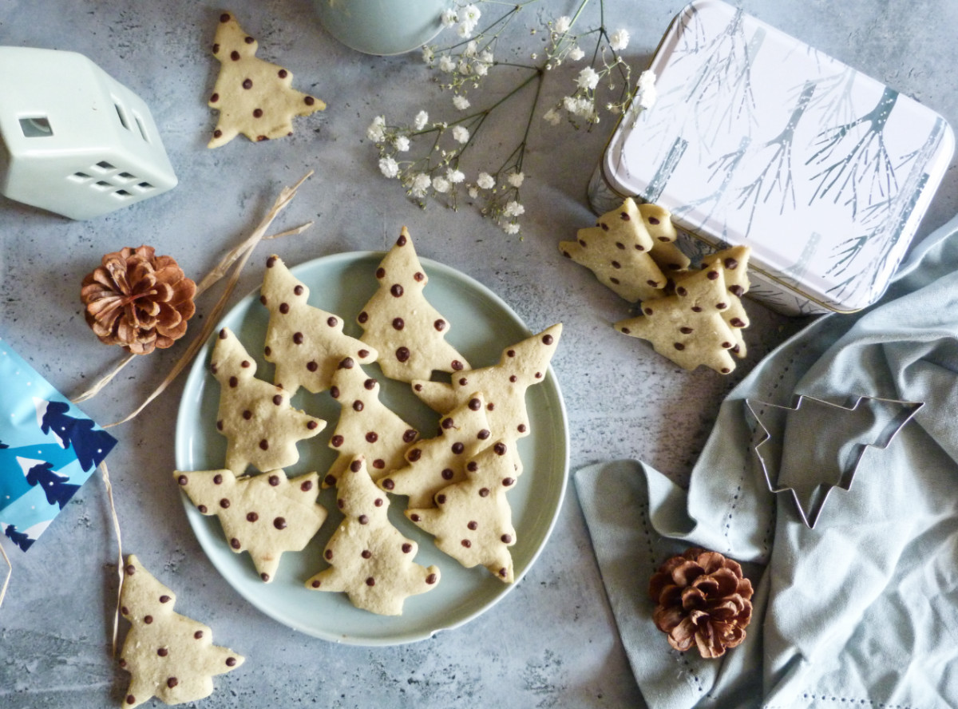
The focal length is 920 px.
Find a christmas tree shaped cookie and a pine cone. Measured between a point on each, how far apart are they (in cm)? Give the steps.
Christmas tree shaped cookie: at (370, 551), depth ≈ 48.2 cm
Pine cone: at (138, 300), depth ≈ 47.0 cm
Offset across the image ≈ 17.7 cm
Depth offset = 48.2 - 47.0 = 1.2 cm
Total distance = √(offset across the image² + depth offset²) = √(17.7² + 1.2²) = 17.7 cm
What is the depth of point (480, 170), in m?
0.523
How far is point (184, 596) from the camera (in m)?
0.509
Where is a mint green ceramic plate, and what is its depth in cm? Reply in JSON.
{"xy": [458, 583], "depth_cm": 50.2}
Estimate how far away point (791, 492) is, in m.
0.504
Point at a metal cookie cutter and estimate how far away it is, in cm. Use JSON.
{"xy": [820, 442], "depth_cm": 50.0}
